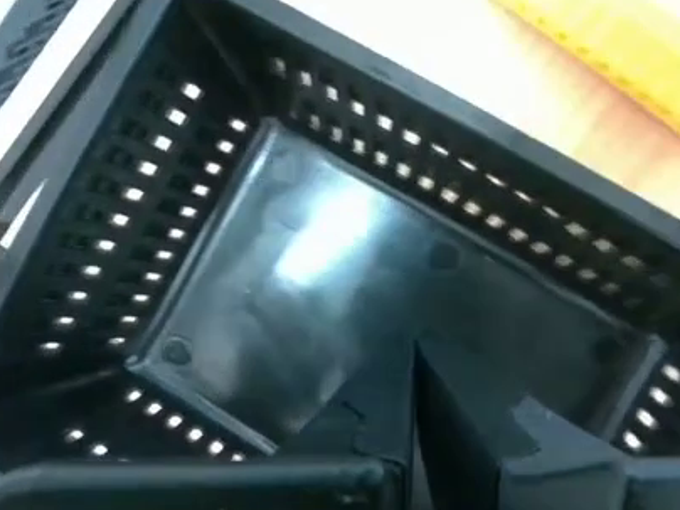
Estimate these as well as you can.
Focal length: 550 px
Measured in 3D, the distance from the point at (621, 312) to the point at (413, 293) is 7.4 cm.
From the viewpoint of this photo, the point at (281, 297) is 21.1 cm away.
Seen from the camera, of the point at (574, 167) and the point at (472, 231) the further one is the point at (472, 231).
